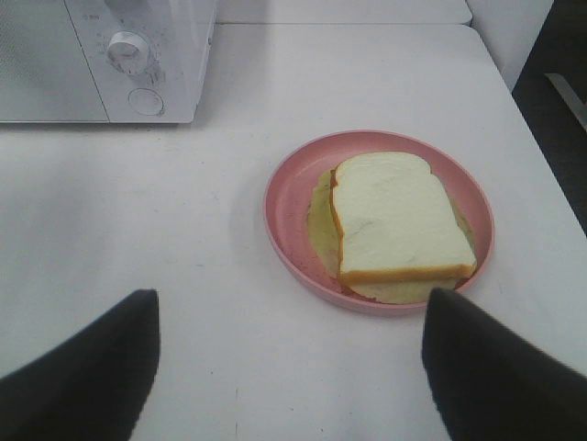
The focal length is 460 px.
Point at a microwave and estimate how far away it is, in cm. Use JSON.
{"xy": [83, 60], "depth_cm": 45.3}
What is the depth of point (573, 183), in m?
1.44
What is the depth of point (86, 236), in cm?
43.2
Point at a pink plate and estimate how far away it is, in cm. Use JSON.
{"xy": [288, 195], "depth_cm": 45.0}
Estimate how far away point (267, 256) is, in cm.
41.8
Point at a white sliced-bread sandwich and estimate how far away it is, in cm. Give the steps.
Location: (400, 234)
Opposite edges: (334, 220), (453, 213)
Apparent size = √((453 - 334)² + (220 - 213)²) = 119 px
Real size ≈ 10.0 cm
Depth = focal length × real size / apparent size = 460 × 10.0 / 119 = 38.7 cm
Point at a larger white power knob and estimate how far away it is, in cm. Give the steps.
Location: (129, 50)
Opposite edges: (116, 68), (141, 37)
Apparent size = √((141 - 116)² + (68 - 37)²) = 40 px
Real size ≈ 3.9 cm
Depth = focal length × real size / apparent size = 460 × 3.9 / 40 = 44.9 cm
